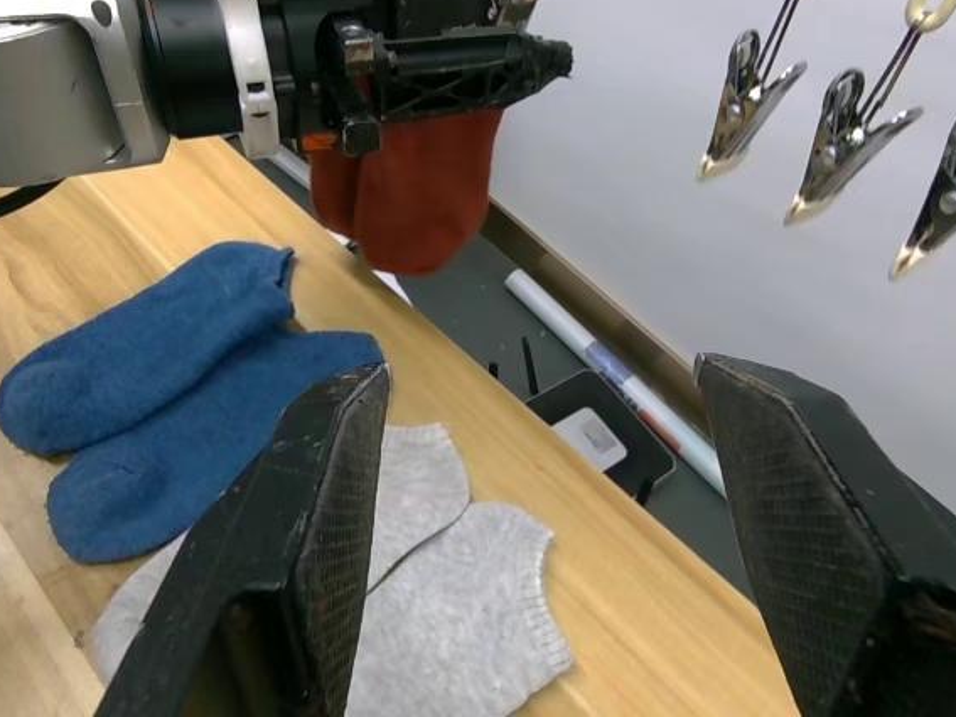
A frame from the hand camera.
Q: If the picture were mirrored horizontally, on which side of the pinched blue sock @ <90, 383> would the white tube show up, left or right?
A: Left.
Q: Someone meant to say 'the right one' of the white tube and the pinched blue sock @ <90, 383>, as the camera sees them, but said 'the left one' by mistake. Which did they intend, the pinched blue sock @ <90, 383> or the white tube?
A: The white tube.
